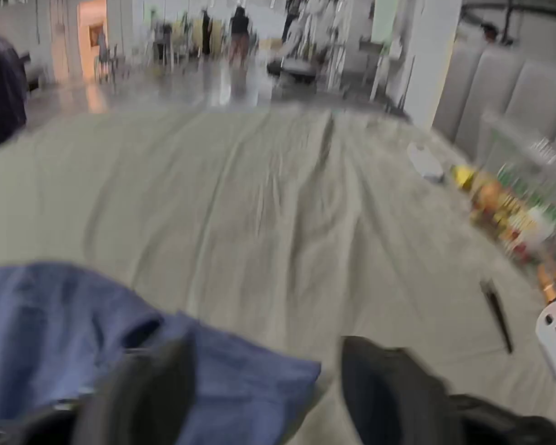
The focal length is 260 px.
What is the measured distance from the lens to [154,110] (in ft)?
1.966

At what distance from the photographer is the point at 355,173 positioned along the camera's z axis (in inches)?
15.66

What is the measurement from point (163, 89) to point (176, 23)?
306.0 centimetres

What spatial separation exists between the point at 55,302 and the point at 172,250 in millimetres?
137

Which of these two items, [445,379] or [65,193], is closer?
[445,379]

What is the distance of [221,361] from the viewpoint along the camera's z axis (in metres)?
0.170

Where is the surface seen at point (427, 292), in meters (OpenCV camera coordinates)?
(0.157, 0.072, 0.236)

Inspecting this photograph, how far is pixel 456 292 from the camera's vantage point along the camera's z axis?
236 mm

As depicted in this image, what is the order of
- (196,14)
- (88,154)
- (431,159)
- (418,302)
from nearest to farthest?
(418,302) → (88,154) → (431,159) → (196,14)

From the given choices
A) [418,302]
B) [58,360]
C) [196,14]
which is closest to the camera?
[58,360]

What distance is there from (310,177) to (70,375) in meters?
0.375

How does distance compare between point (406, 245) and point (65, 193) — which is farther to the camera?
point (65, 193)

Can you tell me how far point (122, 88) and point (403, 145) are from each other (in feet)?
12.859

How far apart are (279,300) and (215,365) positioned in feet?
0.264

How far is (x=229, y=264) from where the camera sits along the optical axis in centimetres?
24.7

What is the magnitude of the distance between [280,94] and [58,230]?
2.669 metres

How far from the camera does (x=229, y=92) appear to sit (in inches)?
100.61

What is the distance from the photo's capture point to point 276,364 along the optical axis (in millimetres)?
171

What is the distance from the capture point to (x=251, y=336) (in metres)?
0.194

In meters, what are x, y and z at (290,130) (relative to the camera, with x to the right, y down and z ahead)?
(0.027, -0.189, 0.512)

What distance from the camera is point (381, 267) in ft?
0.845

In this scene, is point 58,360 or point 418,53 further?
point 418,53

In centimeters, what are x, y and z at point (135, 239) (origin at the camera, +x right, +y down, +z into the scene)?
(-15.8, 1.8, 26.0)
